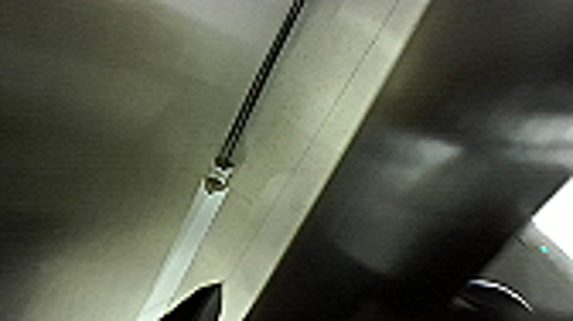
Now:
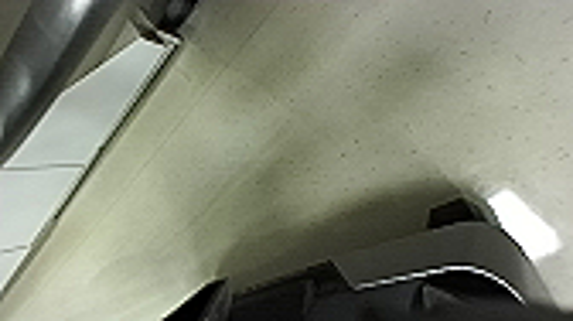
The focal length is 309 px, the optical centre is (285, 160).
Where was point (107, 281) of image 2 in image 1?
out of view
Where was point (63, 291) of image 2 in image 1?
out of view
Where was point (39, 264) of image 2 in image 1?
out of view
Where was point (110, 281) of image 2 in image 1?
out of view
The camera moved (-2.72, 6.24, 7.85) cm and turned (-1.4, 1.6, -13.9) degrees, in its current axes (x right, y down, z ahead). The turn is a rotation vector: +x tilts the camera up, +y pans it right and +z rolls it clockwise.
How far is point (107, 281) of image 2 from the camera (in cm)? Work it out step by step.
Same point in image 1: out of view, so can't triangulate
Depth by eye ~ 104.1 cm
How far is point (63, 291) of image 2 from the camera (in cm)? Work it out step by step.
Same point in image 1: out of view, so can't triangulate
Depth by eye ~ 119.8 cm
